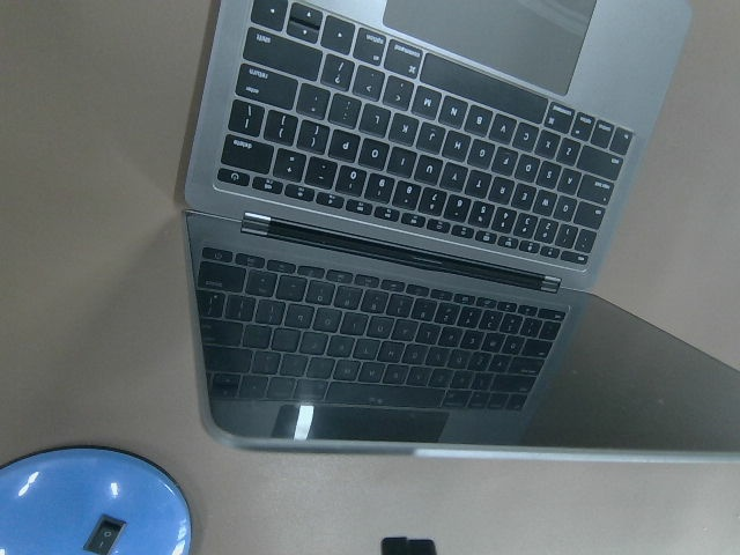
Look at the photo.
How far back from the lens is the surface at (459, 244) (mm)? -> 361 millimeters.
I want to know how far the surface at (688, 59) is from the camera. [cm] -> 39.2 centimeters.
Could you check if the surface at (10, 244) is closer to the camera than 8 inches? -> Nope.
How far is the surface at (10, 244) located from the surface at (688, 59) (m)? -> 0.457 meters.
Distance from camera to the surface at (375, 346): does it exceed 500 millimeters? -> Nope.
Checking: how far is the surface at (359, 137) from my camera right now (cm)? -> 31.3 centimeters.
